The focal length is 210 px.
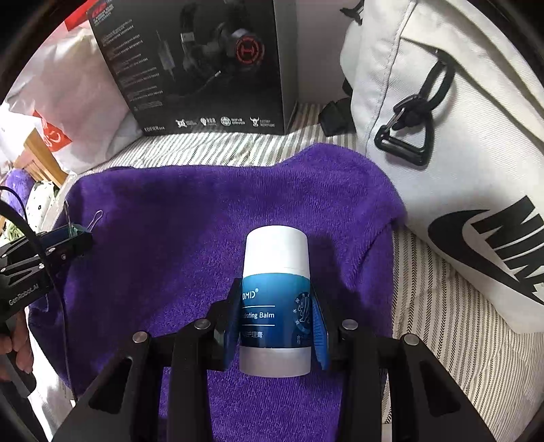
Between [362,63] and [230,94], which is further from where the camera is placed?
[230,94]

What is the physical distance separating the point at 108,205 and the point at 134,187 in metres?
0.057

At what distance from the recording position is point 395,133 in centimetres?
9.1

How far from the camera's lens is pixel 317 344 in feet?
0.264

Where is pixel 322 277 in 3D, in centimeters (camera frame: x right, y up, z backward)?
(2.9, -2.9, -12.8)

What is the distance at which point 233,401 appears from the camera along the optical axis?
97mm

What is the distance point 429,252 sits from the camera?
0.443 feet

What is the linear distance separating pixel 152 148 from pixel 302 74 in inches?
8.63

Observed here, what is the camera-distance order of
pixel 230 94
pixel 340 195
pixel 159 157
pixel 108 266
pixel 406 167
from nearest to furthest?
1. pixel 406 167
2. pixel 340 195
3. pixel 108 266
4. pixel 230 94
5. pixel 159 157

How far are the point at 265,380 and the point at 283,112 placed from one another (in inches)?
8.76

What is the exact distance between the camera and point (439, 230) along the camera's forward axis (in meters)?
0.105

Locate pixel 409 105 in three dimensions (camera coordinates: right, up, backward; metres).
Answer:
(0.066, 0.063, -0.074)

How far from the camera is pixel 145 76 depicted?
5.85 inches

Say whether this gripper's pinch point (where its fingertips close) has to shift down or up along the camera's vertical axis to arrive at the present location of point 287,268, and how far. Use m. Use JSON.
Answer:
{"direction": "up", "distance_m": 0.019}

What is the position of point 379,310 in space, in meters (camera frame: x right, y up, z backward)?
(0.053, -0.041, -0.093)

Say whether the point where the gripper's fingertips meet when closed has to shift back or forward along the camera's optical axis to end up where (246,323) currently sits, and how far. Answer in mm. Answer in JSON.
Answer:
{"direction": "back", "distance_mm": 39}

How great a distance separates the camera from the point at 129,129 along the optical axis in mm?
222

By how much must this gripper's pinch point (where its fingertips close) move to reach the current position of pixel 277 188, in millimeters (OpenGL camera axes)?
(0, 65, -6)

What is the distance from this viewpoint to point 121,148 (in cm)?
23.6

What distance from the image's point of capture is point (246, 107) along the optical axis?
18.3 cm

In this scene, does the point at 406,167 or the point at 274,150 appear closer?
the point at 406,167

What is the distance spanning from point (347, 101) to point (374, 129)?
0.118 metres

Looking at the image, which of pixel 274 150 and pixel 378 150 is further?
pixel 274 150

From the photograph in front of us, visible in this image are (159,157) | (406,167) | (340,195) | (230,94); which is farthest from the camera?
(159,157)

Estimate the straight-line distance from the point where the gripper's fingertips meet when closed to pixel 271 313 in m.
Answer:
0.041

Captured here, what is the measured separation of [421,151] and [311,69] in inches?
7.91

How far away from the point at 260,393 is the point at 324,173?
5.67 inches
